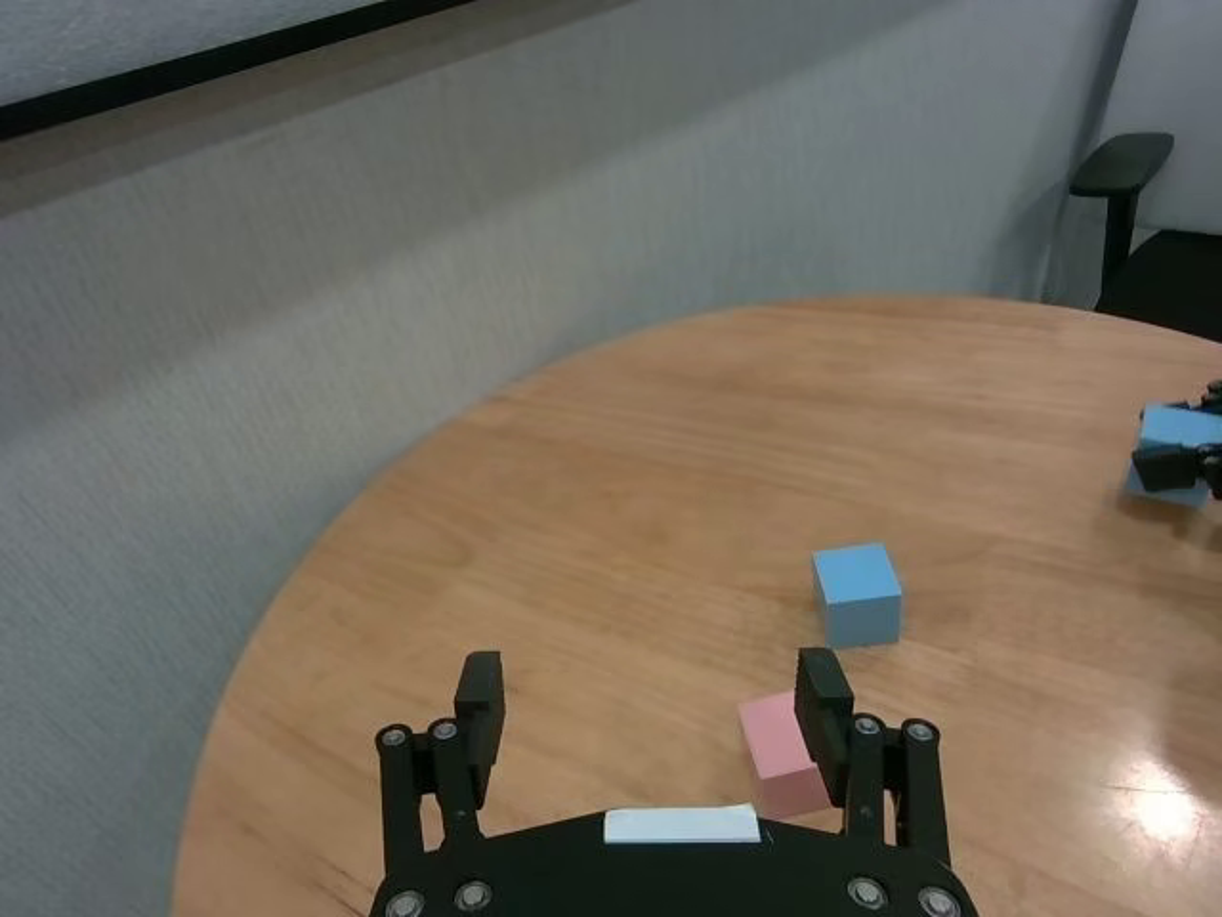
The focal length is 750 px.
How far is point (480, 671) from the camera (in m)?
0.169
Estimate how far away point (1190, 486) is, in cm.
30.9
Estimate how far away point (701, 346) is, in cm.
52.9
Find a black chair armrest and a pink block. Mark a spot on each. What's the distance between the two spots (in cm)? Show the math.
Black chair armrest: at (1121, 163), depth ≈ 100.8 cm
Pink block: at (779, 753), depth ≈ 25.2 cm
Gap in the image plane ≈ 82.2 cm
Depth gap = 100.8 − 25.2 = 75.6 cm
Distance = √(gap in the image plane² + depth gap²) = √(82.2² + 75.6²) = 111.7 cm
